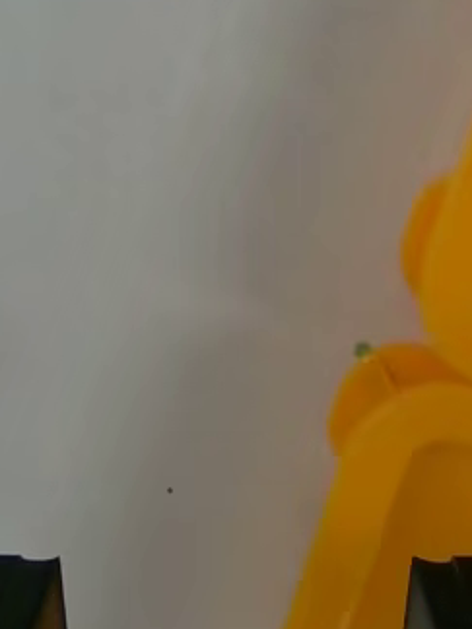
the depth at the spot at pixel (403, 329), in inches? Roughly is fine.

10 in.

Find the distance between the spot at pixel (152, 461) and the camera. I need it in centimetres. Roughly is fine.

26 cm.

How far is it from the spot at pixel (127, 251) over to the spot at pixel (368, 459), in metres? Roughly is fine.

0.10 m.

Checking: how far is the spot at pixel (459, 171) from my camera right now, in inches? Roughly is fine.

7 in.

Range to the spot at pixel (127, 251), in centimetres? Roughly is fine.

25 cm.

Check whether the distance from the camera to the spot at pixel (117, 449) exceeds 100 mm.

Yep.

